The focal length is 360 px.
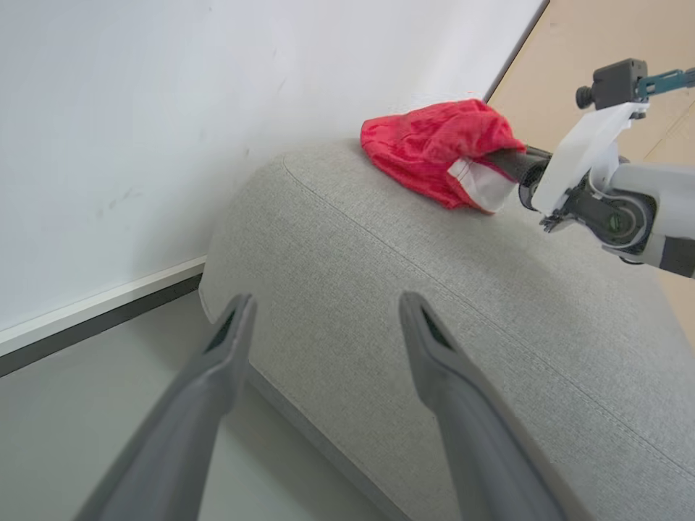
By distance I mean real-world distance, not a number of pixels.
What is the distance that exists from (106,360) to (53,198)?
9.20 inches

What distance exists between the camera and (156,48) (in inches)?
12.61

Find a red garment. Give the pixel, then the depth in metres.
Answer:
(434,142), 0.353 metres

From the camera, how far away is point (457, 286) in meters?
0.314

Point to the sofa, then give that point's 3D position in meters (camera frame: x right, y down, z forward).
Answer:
[338, 318], at (-0.009, 0.055, 0.332)

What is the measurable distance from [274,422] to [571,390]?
363 millimetres

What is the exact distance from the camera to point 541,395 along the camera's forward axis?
0.929ft

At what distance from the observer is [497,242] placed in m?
0.365

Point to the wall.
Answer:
(72,109)

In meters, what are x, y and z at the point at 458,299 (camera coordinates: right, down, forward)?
(0.095, 0.033, 0.309)

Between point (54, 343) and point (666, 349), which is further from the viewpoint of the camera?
point (54, 343)

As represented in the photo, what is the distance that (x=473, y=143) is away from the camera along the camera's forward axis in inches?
13.36

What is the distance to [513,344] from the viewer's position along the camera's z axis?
0.295 metres

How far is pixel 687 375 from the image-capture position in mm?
333

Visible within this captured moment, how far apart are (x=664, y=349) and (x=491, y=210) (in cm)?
20.9

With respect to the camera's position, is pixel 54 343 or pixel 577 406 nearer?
pixel 577 406

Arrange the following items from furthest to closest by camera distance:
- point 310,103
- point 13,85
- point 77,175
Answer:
point 310,103 > point 77,175 > point 13,85

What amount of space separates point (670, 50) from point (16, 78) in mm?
1739

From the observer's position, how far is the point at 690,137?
1.268 metres

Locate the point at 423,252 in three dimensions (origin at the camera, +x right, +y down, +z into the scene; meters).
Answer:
(0.069, -0.007, 0.327)
